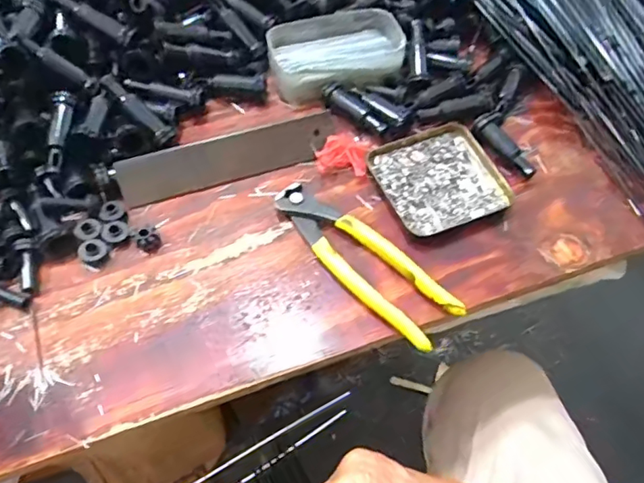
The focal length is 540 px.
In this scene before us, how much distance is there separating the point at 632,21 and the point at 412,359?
2.569ft

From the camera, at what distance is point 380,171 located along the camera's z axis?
0.449 meters

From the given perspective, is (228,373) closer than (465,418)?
Yes

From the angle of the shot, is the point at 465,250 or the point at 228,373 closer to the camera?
the point at 228,373

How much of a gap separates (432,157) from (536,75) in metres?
0.132

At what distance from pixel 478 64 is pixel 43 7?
38.4 centimetres

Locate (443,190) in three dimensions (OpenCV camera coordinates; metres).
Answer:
(0.101, -0.042, 0.441)

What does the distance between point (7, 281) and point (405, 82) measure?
1.176 feet

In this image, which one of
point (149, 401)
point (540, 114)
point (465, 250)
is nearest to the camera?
point (149, 401)

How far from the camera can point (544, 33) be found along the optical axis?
1.595 ft

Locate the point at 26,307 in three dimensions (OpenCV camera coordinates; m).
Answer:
(-0.206, 0.047, 0.393)

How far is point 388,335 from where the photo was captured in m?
0.379

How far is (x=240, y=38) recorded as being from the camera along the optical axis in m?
0.512

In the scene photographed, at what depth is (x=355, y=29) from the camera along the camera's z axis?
52.9cm

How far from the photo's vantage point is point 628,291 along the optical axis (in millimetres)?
1140

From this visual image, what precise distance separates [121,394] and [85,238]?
123 millimetres

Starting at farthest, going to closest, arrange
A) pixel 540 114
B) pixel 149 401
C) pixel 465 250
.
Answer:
pixel 540 114 > pixel 465 250 > pixel 149 401

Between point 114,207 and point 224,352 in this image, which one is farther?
point 114,207

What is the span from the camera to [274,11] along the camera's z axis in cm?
51.8

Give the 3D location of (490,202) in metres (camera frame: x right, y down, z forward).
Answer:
(0.140, -0.032, 0.435)

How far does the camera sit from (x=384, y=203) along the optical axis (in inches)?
17.12

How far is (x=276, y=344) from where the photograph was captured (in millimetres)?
382

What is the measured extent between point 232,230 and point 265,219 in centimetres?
2.8
